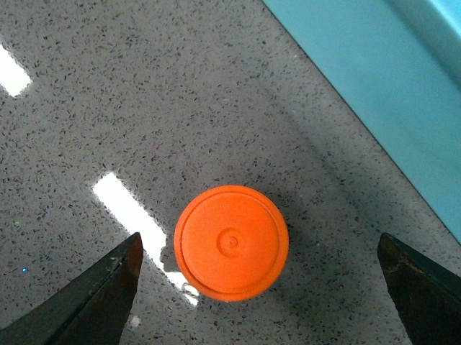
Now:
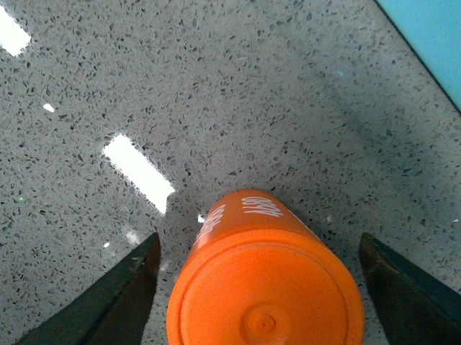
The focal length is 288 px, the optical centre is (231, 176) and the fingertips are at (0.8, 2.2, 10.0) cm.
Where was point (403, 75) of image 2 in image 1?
[336, 114]
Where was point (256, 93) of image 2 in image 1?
[235, 123]
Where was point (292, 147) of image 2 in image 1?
[260, 162]
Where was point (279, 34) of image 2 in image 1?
[251, 84]
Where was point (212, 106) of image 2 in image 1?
[203, 131]
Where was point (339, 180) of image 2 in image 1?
[294, 186]
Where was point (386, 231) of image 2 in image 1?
[330, 225]
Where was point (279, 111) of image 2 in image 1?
[251, 136]
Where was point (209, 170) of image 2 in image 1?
[199, 177]
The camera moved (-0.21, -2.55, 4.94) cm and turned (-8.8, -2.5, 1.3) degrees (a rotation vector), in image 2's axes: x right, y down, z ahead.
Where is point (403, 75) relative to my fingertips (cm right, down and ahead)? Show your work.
Match in image 1: (336, 114)
Lens distortion: small
With the camera's turn undone = (336, 114) rotated by (8.8, 2.5, -1.3) degrees = (354, 61)
Shift in x = 354 - 403 = -49 px
Pixels from centre = 354 - 231 = 123 px
Depth = (focal length * move right - pixels from centre * move ahead) / shift = (288 * (-0.21) - 123 * 4.94) / (-49) = (-60.48 - 607.62) / (-49) = -668.1 / (-49) = 13.6 cm
Right of the camera = (x - centre x) * depth / focal length = (403 - 231) * 13.6 / 288 = 8.1 cm
Down from the camera = (y - centre y) * depth / focal length = (75 - 176) * 13.6 / 288 = -4.8 cm
From the fingertips = (right, down, depth) - fingertips = (8.1, -4.8, 13.6) - (0.8, 2.2, 10.0) = (7.3, -7.0, 3.6) cm
Would closing now pinch that exact spot? no
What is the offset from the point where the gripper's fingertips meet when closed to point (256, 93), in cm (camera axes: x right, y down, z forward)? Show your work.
Match in image 1: (235, 123)
Lens distortion: small
With the camera's turn undone = (235, 123) rotated by (8.8, 2.5, -1.3) degrees = (246, 75)
Shift in y = 75 - 93 = -18 px
Pixels from centre = 75 - 176 = -101 px
Depth = (focal length * move down - pixels from centre * move ahead) / shift = (288 * (-2.55) - (-101) * 4.94) / (-18) = (-734.4 - (-498.94)) / (-18) = -235.46 / (-18) = 13.1 cm
Right of the camera = (x - centre x) * depth / focal length = (256 - 231) * 13.1 / 288 = 1.1 cm
Down from the camera = (y - centre y) * depth / focal length = (93 - 176) * 13.1 / 288 = -3.8 cm
From the fingertips = (right, down, depth) - fingertips = (1.1, -3.8, 13.1) - (0.8, 2.2, 10.0) = (0.3, -6.0, 3.1) cm
Would closing now pinch that exact spot? no
